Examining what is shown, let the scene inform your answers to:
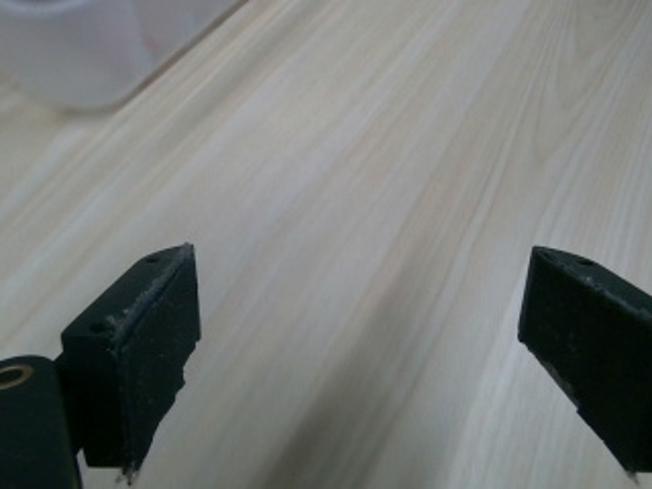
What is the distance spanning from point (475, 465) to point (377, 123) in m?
0.13

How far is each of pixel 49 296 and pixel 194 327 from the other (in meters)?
0.08

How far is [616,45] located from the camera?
23.6cm

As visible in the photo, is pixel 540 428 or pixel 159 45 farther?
pixel 159 45

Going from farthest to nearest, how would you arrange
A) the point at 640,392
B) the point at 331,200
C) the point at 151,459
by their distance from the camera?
1. the point at 331,200
2. the point at 151,459
3. the point at 640,392

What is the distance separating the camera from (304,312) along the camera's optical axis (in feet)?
0.48

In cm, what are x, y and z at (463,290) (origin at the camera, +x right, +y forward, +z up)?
(4.9, 15.8, -1.6)

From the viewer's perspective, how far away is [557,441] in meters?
0.14

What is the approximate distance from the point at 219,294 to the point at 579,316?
104 millimetres

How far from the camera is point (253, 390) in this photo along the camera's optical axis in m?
0.13

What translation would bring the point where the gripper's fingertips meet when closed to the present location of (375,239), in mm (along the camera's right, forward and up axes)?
(9, 50, 8)

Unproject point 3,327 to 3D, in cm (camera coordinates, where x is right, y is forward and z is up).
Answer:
(-9.8, 13.1, -2.5)

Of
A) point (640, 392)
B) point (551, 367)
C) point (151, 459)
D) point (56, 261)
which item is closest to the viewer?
point (640, 392)

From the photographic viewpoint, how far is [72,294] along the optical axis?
0.455 ft

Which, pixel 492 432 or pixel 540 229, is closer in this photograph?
pixel 492 432

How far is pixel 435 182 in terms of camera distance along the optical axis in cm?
17.8

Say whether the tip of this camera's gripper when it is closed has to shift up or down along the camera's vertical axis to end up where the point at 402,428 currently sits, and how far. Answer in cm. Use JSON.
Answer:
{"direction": "down", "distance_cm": 4.9}

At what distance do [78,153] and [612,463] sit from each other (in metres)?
0.21

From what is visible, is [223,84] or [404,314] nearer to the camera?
[404,314]

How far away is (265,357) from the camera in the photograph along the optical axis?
0.452 ft

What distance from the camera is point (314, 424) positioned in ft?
0.43

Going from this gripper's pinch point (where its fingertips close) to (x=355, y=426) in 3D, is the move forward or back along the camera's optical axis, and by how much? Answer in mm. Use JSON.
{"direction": "forward", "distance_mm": 19}

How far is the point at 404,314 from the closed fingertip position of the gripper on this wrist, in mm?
45

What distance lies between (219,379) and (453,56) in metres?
0.18

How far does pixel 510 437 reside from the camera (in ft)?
0.45

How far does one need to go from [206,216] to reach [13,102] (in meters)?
0.09

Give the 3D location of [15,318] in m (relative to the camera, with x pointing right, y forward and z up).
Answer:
(-0.095, 0.133, -0.023)
